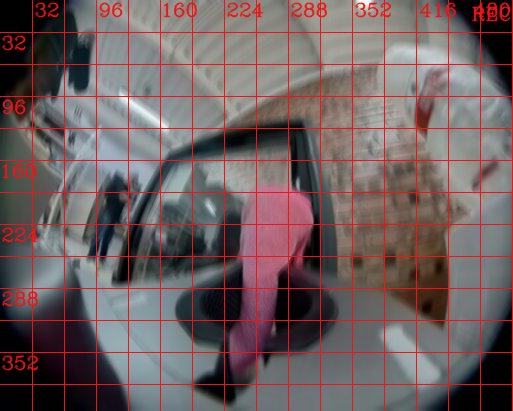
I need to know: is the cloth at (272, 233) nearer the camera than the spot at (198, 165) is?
Yes
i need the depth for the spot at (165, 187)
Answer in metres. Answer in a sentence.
By my estimate, the spot at (165, 187) is 0.261m from the camera.
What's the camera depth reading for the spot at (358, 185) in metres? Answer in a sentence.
The estimated depth of the spot at (358, 185) from the camera is 0.376m.
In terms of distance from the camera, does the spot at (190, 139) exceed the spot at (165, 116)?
Yes
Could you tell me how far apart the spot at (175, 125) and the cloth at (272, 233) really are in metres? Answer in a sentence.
From the spot at (175, 125) to the cloth at (272, 233) it is 3.125m.
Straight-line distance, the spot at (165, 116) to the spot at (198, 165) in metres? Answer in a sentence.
The 3D distance between the spot at (165, 116) and the spot at (198, 165) comes to 2.882m.
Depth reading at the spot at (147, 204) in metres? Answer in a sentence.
The spot at (147, 204) appears at a camera distance of 0.227m.
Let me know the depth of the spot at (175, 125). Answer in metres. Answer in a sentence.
The distance between the lens and the spot at (175, 125) is 2.055m.
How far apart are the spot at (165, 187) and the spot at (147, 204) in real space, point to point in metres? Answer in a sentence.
The straight-line distance between the spot at (165, 187) and the spot at (147, 204) is 0.063m.
